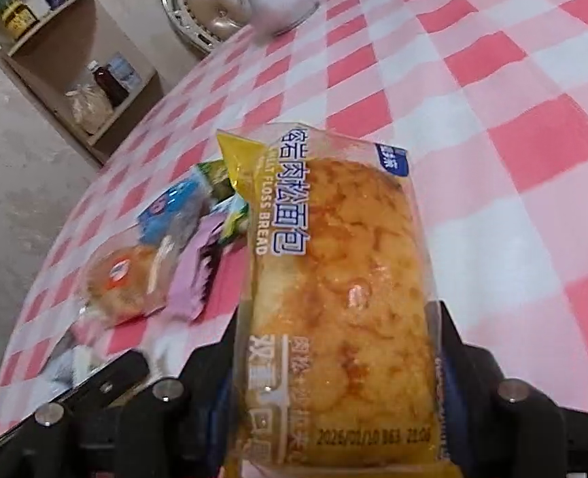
The point at (x=374, y=256) has a depth from the camera of 0.101 m.
Between the point at (x=276, y=223) and the point at (x=587, y=438), the one that comes first in depth is the point at (x=587, y=438).
The depth of the point at (x=19, y=383) is 0.426 m.
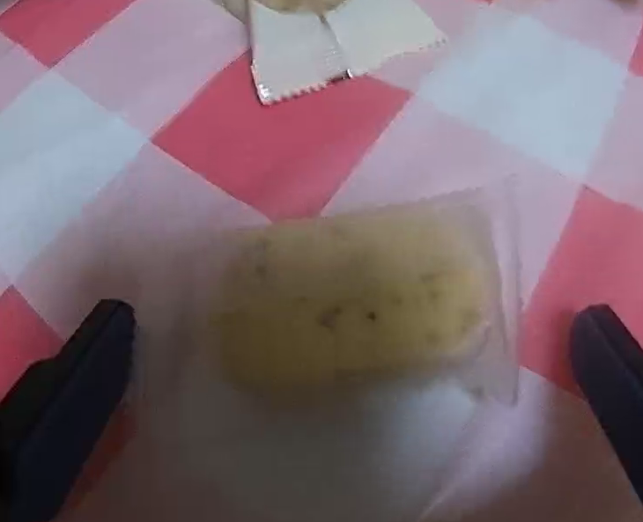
The point at (x=172, y=250) has a depth from the camera of 0.129 m.
The depth of the point at (x=589, y=369) is 0.100 m.
